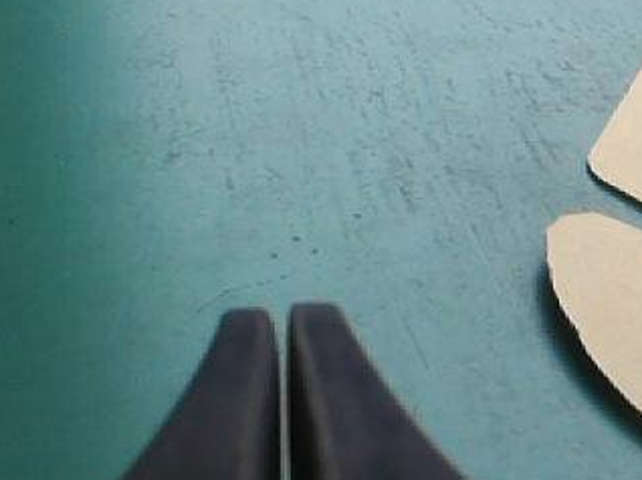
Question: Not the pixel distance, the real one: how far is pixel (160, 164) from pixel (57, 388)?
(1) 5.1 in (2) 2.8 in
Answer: (1)

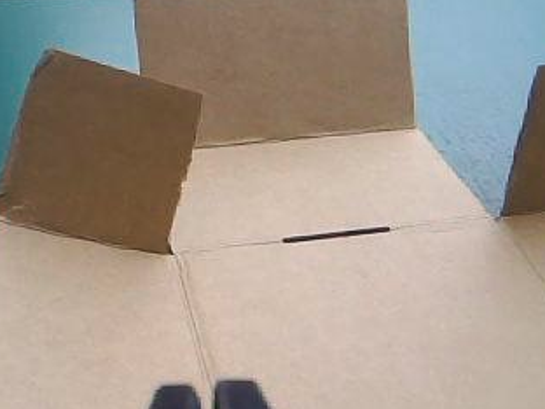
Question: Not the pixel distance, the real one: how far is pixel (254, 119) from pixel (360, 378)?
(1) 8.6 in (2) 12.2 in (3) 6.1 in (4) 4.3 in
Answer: (1)

